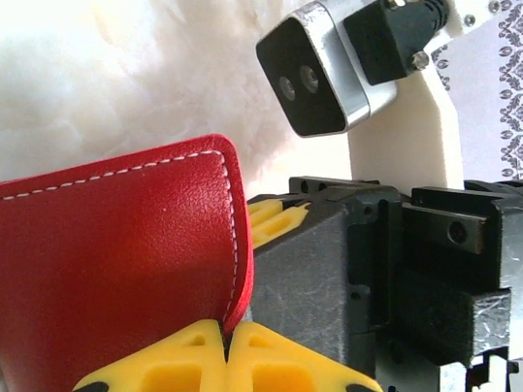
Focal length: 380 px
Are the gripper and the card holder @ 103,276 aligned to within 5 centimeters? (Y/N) Y
